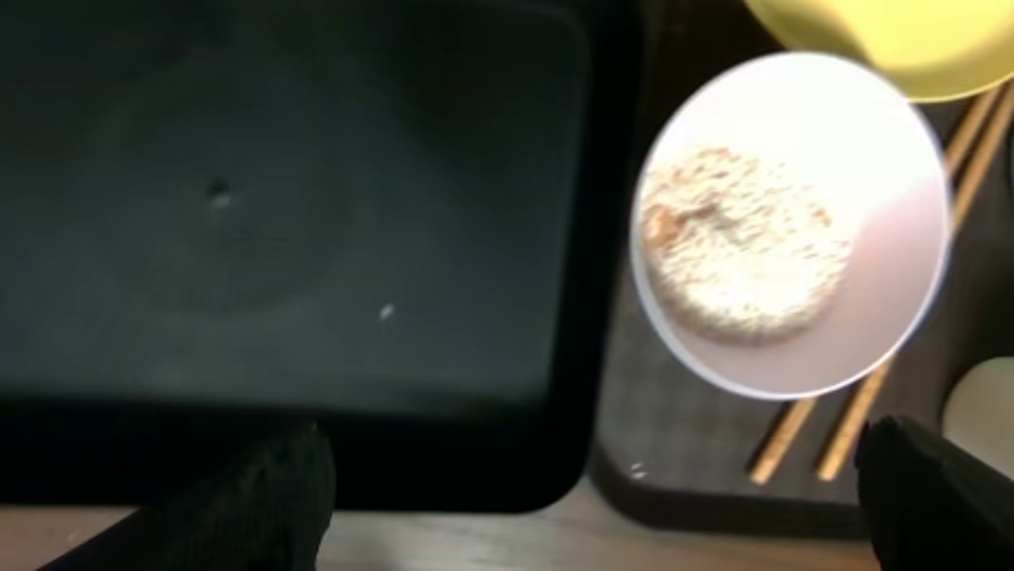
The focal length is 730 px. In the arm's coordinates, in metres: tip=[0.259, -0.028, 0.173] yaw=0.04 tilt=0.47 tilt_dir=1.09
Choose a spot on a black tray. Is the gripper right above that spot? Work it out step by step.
Black tray: pixel (208, 177)
Spot straight below the gripper: (470, 261)
Error right in the image ≈ -0.089 m
Error up in the image ≈ 0.031 m
Image right, in the arm's axes = (cos(yaw), sin(yaw)) = (cos(0.04), sin(0.04)) = (0.999, 0.040)
Image up, in the arm's axes = (-sin(yaw), cos(yaw)) = (-0.040, 0.999)
Move = error right × image right + error up × image up = -0.089 × (0.999, 0.040) + 0.031 × (-0.040, 0.999) = (-0.090, 0.027) m
Goal = tip + move = (0.259, -0.028) + (-0.090, 0.027) = (0.169, -0.001) m
Distance to move = √((-0.090)² + 0.027²) = 0.094 m
Lined up (within 0.02 m)? 0.094 ≥ 0.02, so no
